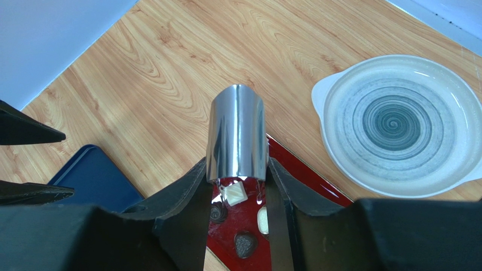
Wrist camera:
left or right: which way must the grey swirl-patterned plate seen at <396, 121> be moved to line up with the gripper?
left
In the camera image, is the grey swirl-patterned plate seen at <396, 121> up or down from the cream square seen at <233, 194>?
up
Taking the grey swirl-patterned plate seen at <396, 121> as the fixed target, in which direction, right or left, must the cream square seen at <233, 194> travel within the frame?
right
